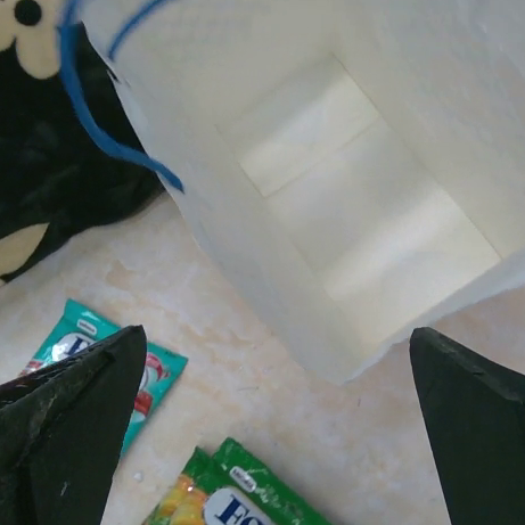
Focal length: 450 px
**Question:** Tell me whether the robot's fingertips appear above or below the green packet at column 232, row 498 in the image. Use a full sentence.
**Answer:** The robot's fingertips appear above the green packet at column 232, row 498 in the image.

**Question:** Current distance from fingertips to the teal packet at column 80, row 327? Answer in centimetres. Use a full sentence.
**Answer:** The distance from the fingertips to the teal packet at column 80, row 327 is 35.3 cm.

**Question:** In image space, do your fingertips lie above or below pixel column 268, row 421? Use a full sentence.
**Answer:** In the image, the fingertips are above pixel column 268, row 421.

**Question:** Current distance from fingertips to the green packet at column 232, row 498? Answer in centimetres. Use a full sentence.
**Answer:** The distance from the fingertips to the green packet at column 232, row 498 is 24.2 cm.

